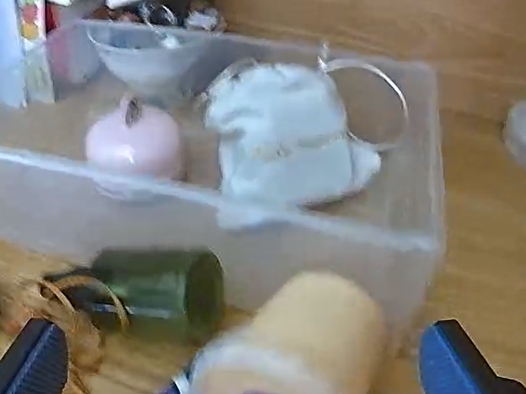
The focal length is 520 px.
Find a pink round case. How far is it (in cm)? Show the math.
Pixel: (134, 143)
Edge pixels: (86, 133), (182, 140)
Size in pixels = √((182 − 86)² + (140 − 133)²) = 96 px
Real size ≈ 5.9 cm
Distance from the camera = focal length × real size ÷ size in pixels = 520 × 5.9 ÷ 96 = 32.0 cm
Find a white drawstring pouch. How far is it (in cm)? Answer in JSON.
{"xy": [287, 130], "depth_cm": 28.3}
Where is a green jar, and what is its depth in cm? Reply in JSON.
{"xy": [163, 295], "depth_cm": 21.1}
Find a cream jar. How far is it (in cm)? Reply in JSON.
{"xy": [292, 387], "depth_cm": 16.1}
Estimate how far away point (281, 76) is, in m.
0.292
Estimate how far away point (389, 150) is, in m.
0.334
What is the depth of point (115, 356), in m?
0.231
